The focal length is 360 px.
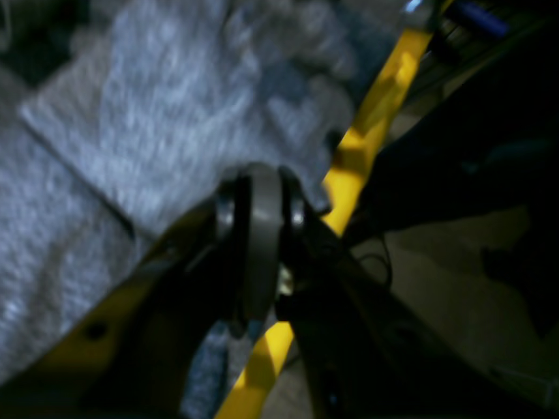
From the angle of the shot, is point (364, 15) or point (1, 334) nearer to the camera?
point (1, 334)

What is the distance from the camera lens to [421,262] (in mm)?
1261

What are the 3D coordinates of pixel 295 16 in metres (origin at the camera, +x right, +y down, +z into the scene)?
(0.008, -0.098, 0.182)

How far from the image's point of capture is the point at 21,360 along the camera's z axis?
102mm

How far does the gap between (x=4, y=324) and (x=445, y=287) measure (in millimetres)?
1383

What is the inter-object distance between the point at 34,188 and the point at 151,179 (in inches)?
1.60

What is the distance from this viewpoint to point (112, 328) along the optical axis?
0.06m

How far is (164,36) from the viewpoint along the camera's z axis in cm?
13.3

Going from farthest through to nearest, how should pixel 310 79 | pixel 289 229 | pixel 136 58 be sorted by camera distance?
pixel 310 79 → pixel 136 58 → pixel 289 229

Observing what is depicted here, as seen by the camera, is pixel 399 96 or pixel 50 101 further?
pixel 399 96

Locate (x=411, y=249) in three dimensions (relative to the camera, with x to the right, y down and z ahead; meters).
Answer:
(0.455, 0.141, 1.254)

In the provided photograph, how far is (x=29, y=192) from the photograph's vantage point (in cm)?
11.6

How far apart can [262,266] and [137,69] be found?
0.09m

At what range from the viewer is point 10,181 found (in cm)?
11.5

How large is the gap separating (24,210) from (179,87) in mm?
68

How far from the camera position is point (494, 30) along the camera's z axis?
14.71 inches

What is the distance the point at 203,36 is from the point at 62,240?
9.4 cm

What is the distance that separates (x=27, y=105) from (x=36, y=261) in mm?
54

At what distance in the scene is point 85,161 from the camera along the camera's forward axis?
122 millimetres

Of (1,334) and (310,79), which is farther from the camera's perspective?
(310,79)

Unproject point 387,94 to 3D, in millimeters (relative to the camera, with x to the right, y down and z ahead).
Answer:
(64, -68, 215)

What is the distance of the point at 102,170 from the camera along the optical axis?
121 mm

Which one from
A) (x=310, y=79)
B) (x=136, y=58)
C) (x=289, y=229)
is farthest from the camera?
(x=310, y=79)
